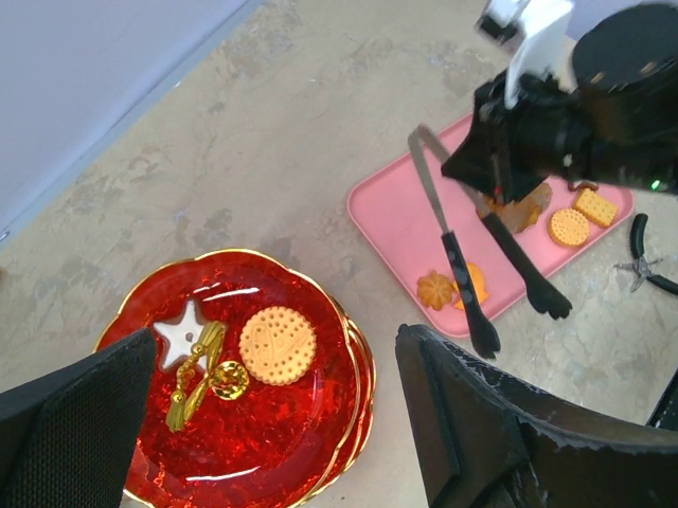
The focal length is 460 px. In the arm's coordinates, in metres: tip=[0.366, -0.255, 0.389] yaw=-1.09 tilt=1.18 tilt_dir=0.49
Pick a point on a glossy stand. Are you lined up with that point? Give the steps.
Glossy stand: pixel (297, 423)
Going straight down, the gripper lands at: (299, 376)
Offset right in the image ~ -0.002 m
Offset up in the image ~ -0.027 m
Image right, in the arm's axes = (cos(yaw), sin(yaw)) = (cos(-1.09), sin(-1.09)) = (0.462, -0.887)
Image up, in the arm's axes = (-sin(yaw), cos(yaw)) = (0.887, 0.462)
Move = offset right * image right + offset up * image up = -0.002 * (0.462, -0.887) + (-0.027) * (0.887, 0.462) = (-0.025, -0.011) m
Goal = tip + move = (0.366, -0.255) + (-0.025, -0.011) = (0.341, -0.266) m
Length of the move = sqrt((-0.025)**2 + (-0.011)**2) = 0.027 m
Lined up (within 0.02 m)? 0.027 >= 0.02, so no
